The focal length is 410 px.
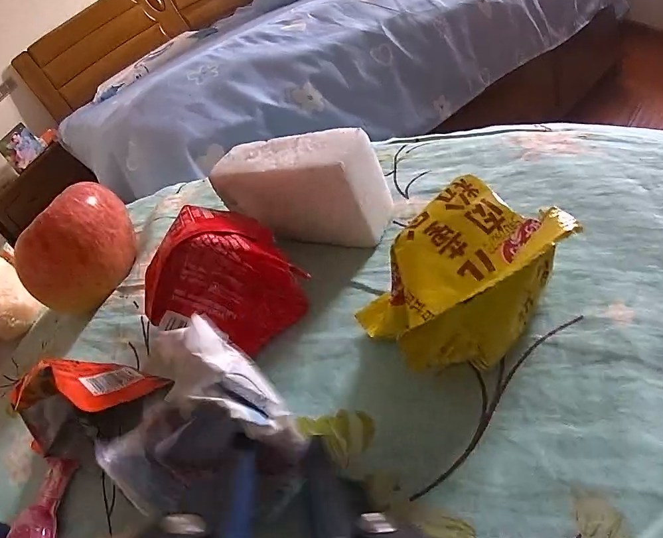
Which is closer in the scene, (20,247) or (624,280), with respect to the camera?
(624,280)

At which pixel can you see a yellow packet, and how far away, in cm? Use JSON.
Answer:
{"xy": [465, 277], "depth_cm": 10.4}

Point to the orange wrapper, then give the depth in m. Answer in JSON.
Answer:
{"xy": [93, 383], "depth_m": 0.137}

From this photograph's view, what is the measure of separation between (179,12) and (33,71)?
91.8 cm

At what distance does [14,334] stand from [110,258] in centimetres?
15.0

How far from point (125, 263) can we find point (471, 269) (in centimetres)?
22.7

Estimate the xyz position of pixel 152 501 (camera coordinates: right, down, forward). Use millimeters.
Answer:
(-59, 77, 111)

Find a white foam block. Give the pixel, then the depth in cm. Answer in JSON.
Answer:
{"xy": [306, 191], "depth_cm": 16.8}

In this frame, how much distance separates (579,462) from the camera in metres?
0.092

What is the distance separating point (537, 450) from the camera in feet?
0.329

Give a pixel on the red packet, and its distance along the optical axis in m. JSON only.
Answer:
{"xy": [220, 277], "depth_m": 0.156}

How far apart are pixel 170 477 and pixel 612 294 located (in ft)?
0.555

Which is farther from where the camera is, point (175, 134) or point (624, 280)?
point (175, 134)

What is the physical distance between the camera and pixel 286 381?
0.491 feet

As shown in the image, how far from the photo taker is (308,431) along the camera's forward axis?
0.132 m

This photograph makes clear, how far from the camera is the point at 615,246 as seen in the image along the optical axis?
0.450ft

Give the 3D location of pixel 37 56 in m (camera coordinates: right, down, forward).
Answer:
(-1.535, -1.295, 1.622)

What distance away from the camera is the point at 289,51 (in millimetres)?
487

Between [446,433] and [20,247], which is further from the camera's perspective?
[20,247]

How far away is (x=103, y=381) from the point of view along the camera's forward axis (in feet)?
0.469

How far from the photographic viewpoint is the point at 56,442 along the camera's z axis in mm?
141

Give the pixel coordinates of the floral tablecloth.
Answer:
[631, 416]
